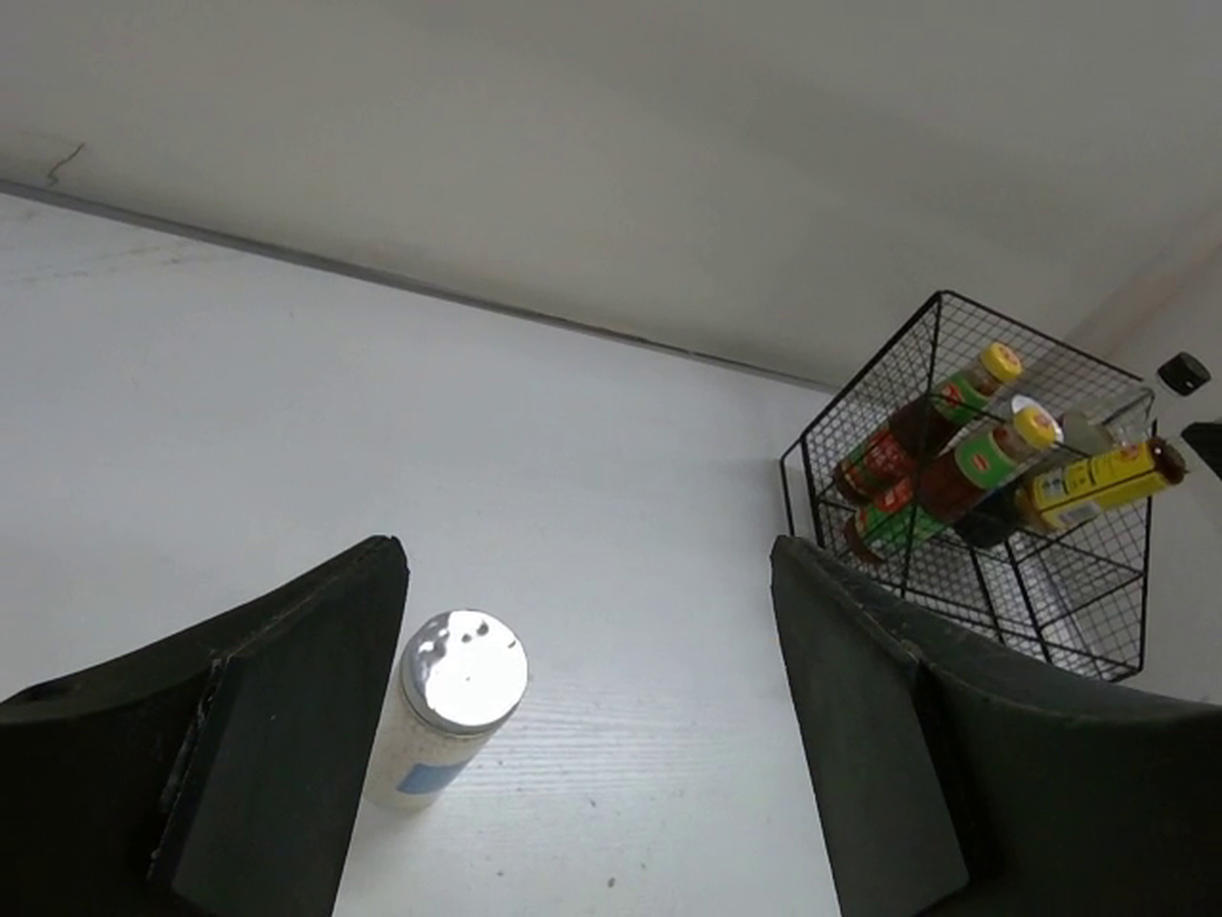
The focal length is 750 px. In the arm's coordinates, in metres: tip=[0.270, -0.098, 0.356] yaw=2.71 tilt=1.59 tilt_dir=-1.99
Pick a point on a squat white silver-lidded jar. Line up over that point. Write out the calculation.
Squat white silver-lidded jar: pixel (461, 673)
Spot straight below the gripper: (344, 892)
Offset right in the image ≈ 0.017 m
Offset up in the image ≈ 0.063 m
Image right, in the arm's axes = (cos(yaw), sin(yaw)) = (cos(2.71), sin(2.71)) = (-0.908, 0.418)
Image up, in the arm's axes = (-sin(yaw), cos(yaw)) = (-0.418, -0.908)
Move = offset right * image right + offset up * image up = 0.017 * (-0.908, 0.418) + 0.063 * (-0.418, -0.908) = (-0.042, -0.050) m
New position = tip + move = (0.270, -0.098) + (-0.042, -0.050) = (0.228, -0.148) m
Length of the move = sqrt((-0.042)^2 + (-0.050)^2) = 0.065 m
Lined up before moving (within 0.02 m)? 0.065 >= 0.02, so no
